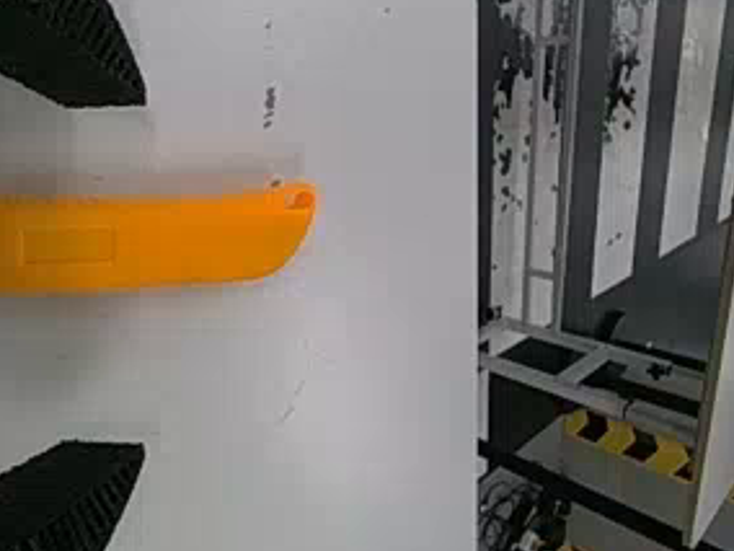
farther from camera: the knife located at (117, 241) or point (525, 529)? Reply in plain English. Answer: Probably point (525, 529).
From the viewpoint of this shot, is point (453, 60) under 10cm away? Reply YES or NO. Answer: NO
I want to know how far point (347, 146) is from the camera. Use cm. Reply in plain English. Answer: Depth: 25.0cm.
What is the distance between the camera and point (644, 24)? Use cm. Reply in plain English. Answer: Looks like 215.2cm.
If I'm looking through this camera, how far away is point (277, 102)? Use cm. Reply in plain English. Answer: It's 22.0cm away.
What is the depth value of point (662, 267)? Use cm. Reply in plain English. Answer: 281.7cm from the camera.
please estimate depth for point (624, 73)
Use cm. Reply in plain English. Answer: Somewhere near 210.3cm.
Say how far point (277, 102) is from the knife located at (117, 241). Use cm. Reply in plain English. Answer: Roughly 8.8cm.
